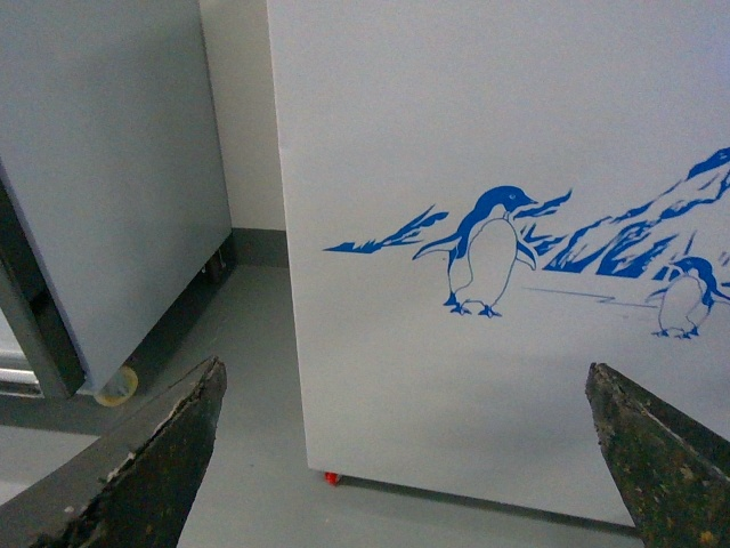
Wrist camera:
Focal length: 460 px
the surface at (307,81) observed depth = 336 mm
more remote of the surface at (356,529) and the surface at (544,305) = the surface at (356,529)
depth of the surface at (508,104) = 317 mm
